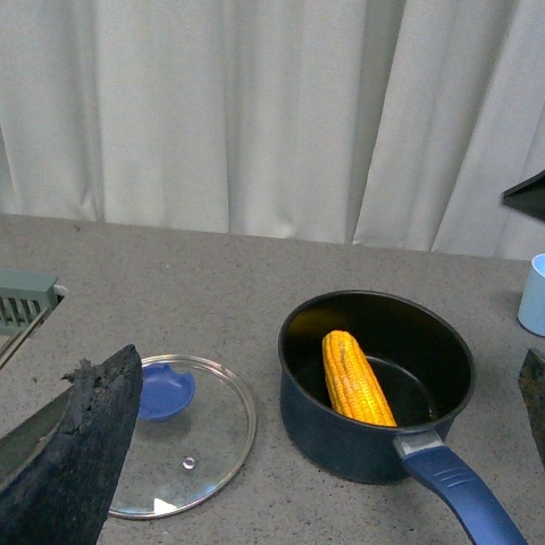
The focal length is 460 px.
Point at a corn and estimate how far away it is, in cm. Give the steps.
Location: (355, 392)
Opposite edges: (329, 393), (374, 374)
Size in the image = sqrt((374 - 329)^2 + (393 - 374)^2) = 49 px
True size: about 4.3 cm
Distance from the camera = focal length * true size / size in the image = 460 * 4.3 / 49 = 40.4 cm
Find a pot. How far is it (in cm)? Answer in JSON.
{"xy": [420, 360], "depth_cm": 45.6}
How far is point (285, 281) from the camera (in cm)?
62.5
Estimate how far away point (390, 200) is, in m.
0.666
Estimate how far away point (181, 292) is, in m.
0.591
